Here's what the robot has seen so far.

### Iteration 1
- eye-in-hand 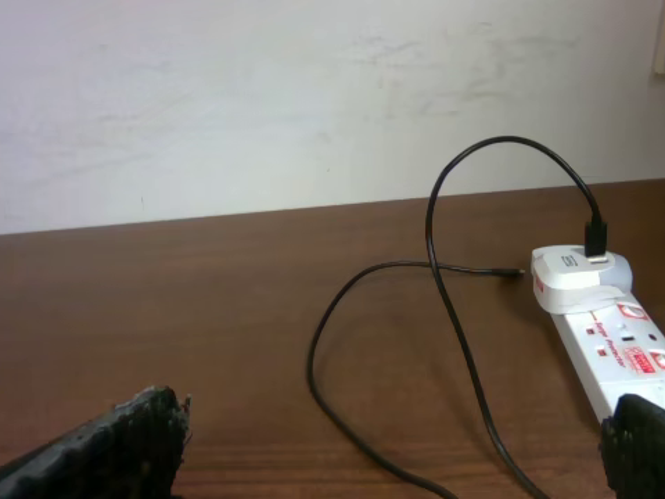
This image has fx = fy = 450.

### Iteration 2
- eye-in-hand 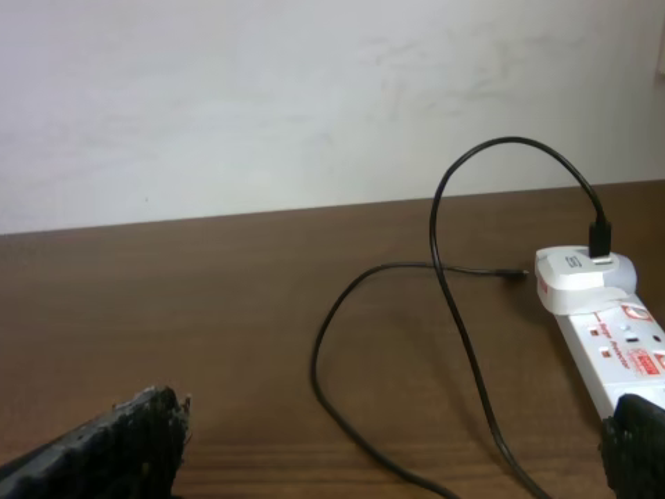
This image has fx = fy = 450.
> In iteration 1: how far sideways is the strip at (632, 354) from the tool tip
6.1 in to the right
